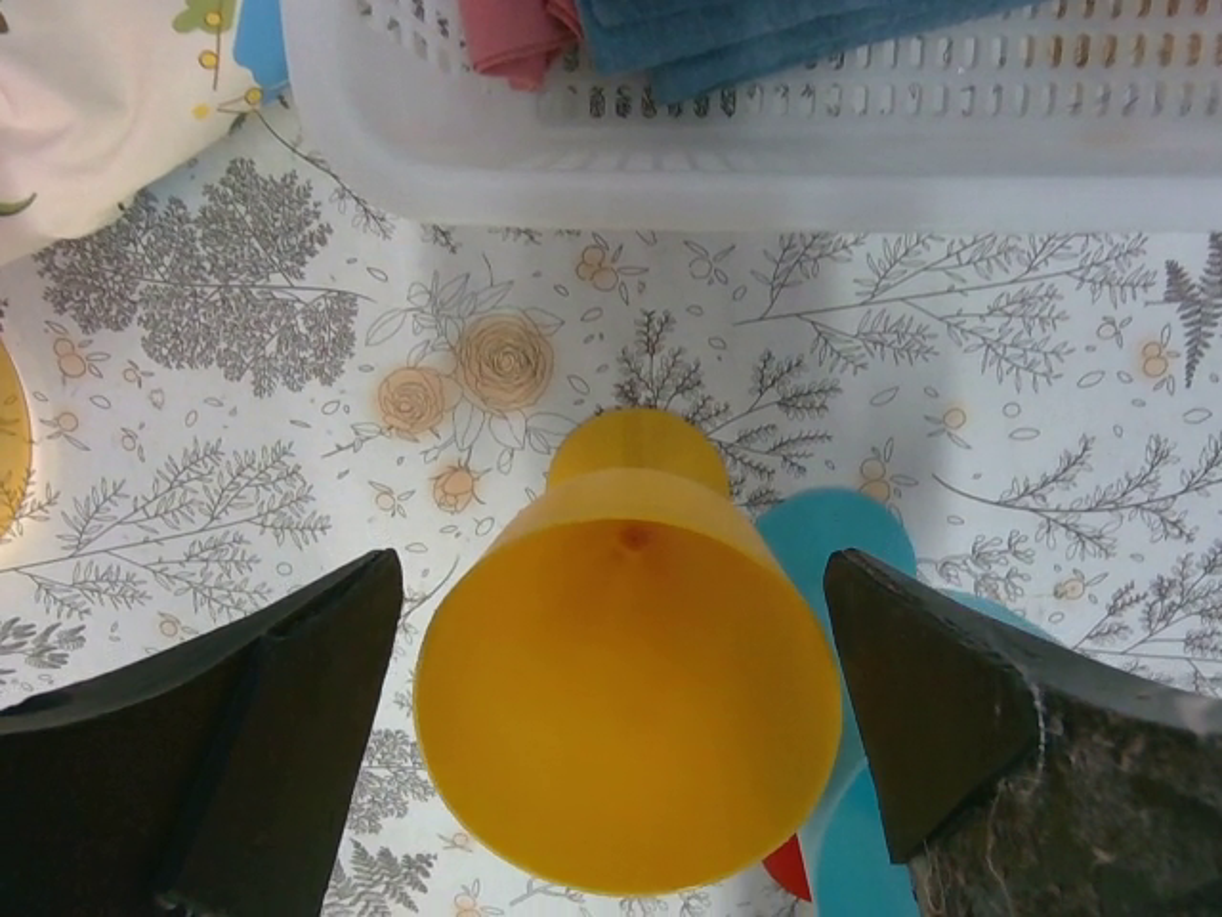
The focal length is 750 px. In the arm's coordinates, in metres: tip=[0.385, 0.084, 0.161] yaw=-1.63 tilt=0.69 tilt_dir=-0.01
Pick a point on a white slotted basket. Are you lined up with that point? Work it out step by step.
White slotted basket: pixel (1062, 113)
Going straight down, the gripper lands at: (635, 444)
Error right in the image ≈ 0.152 m
Error up in the image ≈ 0.120 m
Image right, in the arm's axes = (cos(yaw), sin(yaw)) = (cos(-1.63), sin(-1.63)) = (-0.059, -0.998)
Image up, in the arm's axes = (-sin(yaw), cos(yaw)) = (0.998, -0.059)
Move = error right · image right + error up · image up = 0.152 · (-0.059, -0.998) + 0.120 · (0.998, -0.059) = (0.111, -0.159) m
Target = tip + move = (0.385, 0.084) + (0.111, -0.159) = (0.496, -0.075) m
Length of the move = √(0.111² + (-0.159)²) = 0.194 m
Lined up (within 0.02 m)? 0.194 ≥ 0.02, so no
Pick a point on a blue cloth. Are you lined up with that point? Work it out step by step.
Blue cloth: pixel (739, 62)
Going straight down, the gripper lands at: (635, 444)
Error right in the image ≈ 0.036 m
Error up in the image ≈ 0.134 m
Image right, in the arm's axes = (cos(yaw), sin(yaw)) = (cos(-1.63), sin(-1.63)) = (-0.059, -0.998)
Image up, in the arm's axes = (-sin(yaw), cos(yaw)) = (0.998, -0.059)
Move = error right · image right + error up · image up = 0.036 · (-0.059, -0.998) + 0.134 · (0.998, -0.059) = (0.132, -0.044) m
Target = tip + move = (0.385, 0.084) + (0.132, -0.044) = (0.517, 0.040) m
Length of the move = √(0.132² + (-0.044)²) = 0.139 m
Lined up (within 0.02 m)? 0.139 ≥ 0.02, so no
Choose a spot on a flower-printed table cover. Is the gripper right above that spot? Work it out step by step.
Flower-printed table cover: pixel (287, 381)
Going straight down, the gripper lands at: (635, 444)
Error right in the image ≈ -0.141 m
Error up in the image ≈ 0.025 m
Image right, in the arm's axes = (cos(yaw), sin(yaw)) = (cos(-1.63), sin(-1.63)) = (-0.059, -0.998)
Image up, in the arm's axes = (-sin(yaw), cos(yaw)) = (0.998, -0.059)
Move = error right · image right + error up · image up = -0.141 · (-0.059, -0.998) + 0.025 · (0.998, -0.059) = (0.033, 0.139) m
Target = tip + move = (0.385, 0.084) + (0.033, 0.139) = (0.418, 0.223) m
Length of the move = √(0.033² + 0.139²) = 0.143 m
Lined up (within 0.02 m)? 0.143 ≥ 0.02, so no
